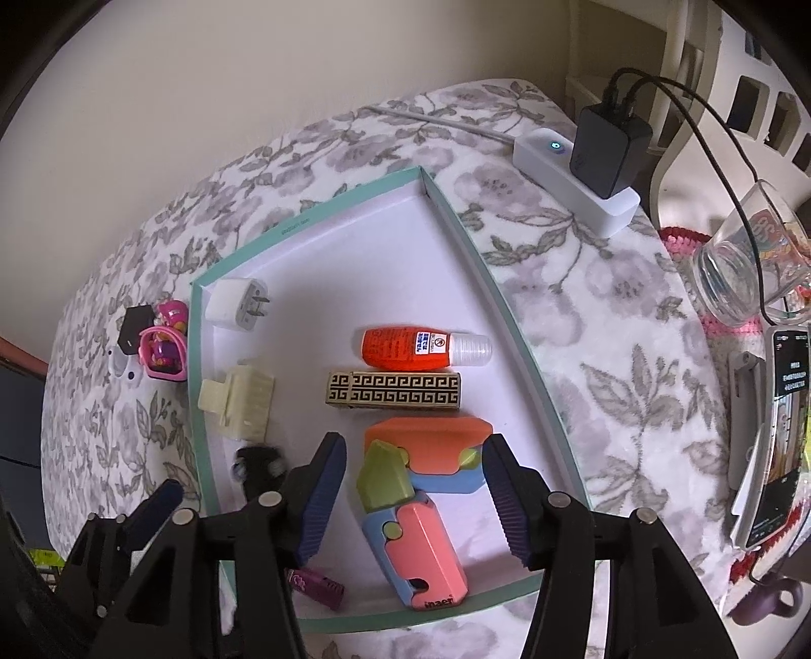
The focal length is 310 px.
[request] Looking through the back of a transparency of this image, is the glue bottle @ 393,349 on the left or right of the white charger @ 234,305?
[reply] left
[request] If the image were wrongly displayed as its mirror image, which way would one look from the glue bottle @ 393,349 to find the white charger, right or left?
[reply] right
